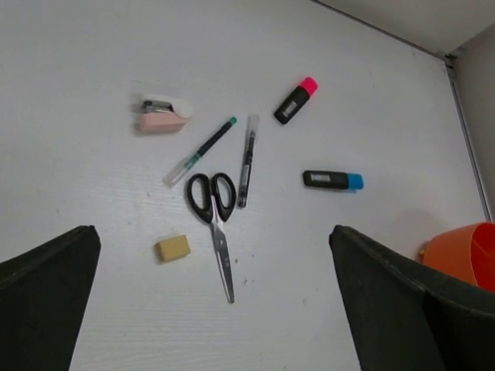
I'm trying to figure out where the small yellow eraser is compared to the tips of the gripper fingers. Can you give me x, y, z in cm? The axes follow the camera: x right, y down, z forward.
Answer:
(-5.8, 4.7, 27.3)
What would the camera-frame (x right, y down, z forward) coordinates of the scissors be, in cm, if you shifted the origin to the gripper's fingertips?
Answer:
(-1.2, 1.0, 32.1)
